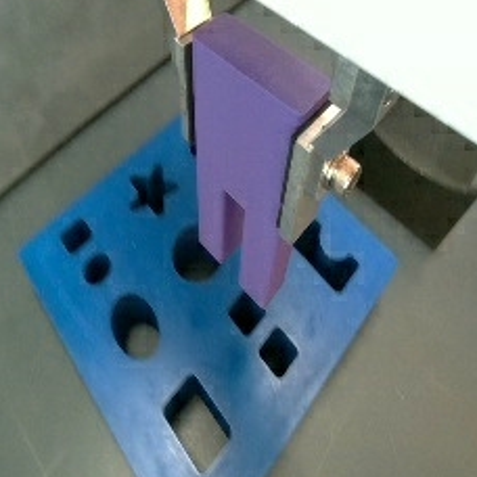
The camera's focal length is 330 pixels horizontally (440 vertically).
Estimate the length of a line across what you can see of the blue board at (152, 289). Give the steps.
Physical size ≈ 23.9 cm
Edge pixels: (51, 224), (314, 395)
Size in the image = √((314 − 51)² + (395 − 224)²) = 314 px
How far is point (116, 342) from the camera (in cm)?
24.4
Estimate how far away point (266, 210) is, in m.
0.16
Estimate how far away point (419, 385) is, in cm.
28.0
